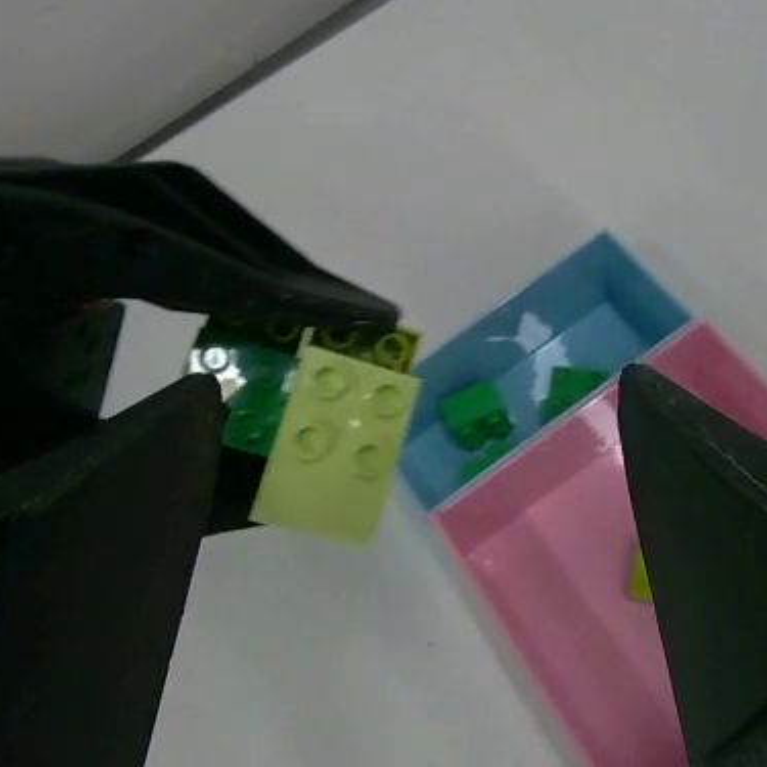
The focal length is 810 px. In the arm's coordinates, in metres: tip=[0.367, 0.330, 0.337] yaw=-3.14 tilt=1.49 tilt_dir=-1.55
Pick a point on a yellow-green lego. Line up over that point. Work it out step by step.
Yellow-green lego: at (328, 475)
Where the gripper would land: (578, 672)
Error right in the picture ~ -0.039 m
Error up in the picture ~ 0.009 m
Picture right, in the arm's axes = (cos(yaw), sin(yaw)) = (cos(-3.14), sin(-3.14)) = (-1.000, -0.002)
Picture up, in the arm's axes = (-sin(yaw), cos(yaw)) = (0.002, -1.000)
Move = error right * picture right + error up * picture up = -0.039 * (-1.000, -0.002) + 0.009 * (0.002, -1.000) = (0.039, -0.009) m
New position = tip + move = (0.367, 0.330) + (0.039, -0.009) = (0.406, 0.321) m
Length of the move = sqrt(0.039**2 + (-0.009)**2) = 0.040 m
Lined up before moving (within 0.02 m)? 0.040 >= 0.02, so no
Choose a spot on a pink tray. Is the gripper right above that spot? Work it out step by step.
Pink tray: at (540, 532)
Where the gripper would land: (578, 672)
Error right in the picture ~ -0.013 m
Error up in the picture ~ 0.069 m
Picture right, in the arm's axes = (cos(yaw), sin(yaw)) = (cos(-3.14), sin(-3.14)) = (-1.000, -0.002)
Picture up, in the arm's axes = (-sin(yaw), cos(yaw)) = (0.002, -1.000)
Move = error right * picture right + error up * picture up = -0.013 * (-1.000, -0.002) + 0.069 * (0.002, -1.000) = (0.013, -0.069) m
New position = tip + move = (0.367, 0.330) + (0.013, -0.069) = (0.380, 0.261) m
Length of the move = sqrt(0.013**2 + (-0.069)**2) = 0.070 m
Lined up (within 0.02 m)? 0.070 >= 0.02, so no
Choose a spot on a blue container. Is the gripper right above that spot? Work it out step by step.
Blue container: at (596, 311)
Where the gripper would land: (578, 672)
Error right in the picture ~ 0.031 m
Error up in the picture ~ 0.197 m
Picture right, in the arm's axes = (cos(yaw), sin(yaw)) = (cos(-3.14), sin(-3.14)) = (-1.000, -0.002)
Picture up, in the arm's axes = (-sin(yaw), cos(yaw)) = (0.002, -1.000)
Move = error right * picture right + error up * picture up = 0.031 * (-1.000, -0.002) + 0.197 * (0.002, -1.000) = (-0.031, -0.197) m
New position = tip + move = (0.367, 0.330) + (-0.031, -0.197) = (0.336, 0.133) m
Length of the move = sqrt((-0.031)**2 + (-0.197)**2) = 0.199 m
Lined up (within 0.02 m)? 0.199 >= 0.02, so no
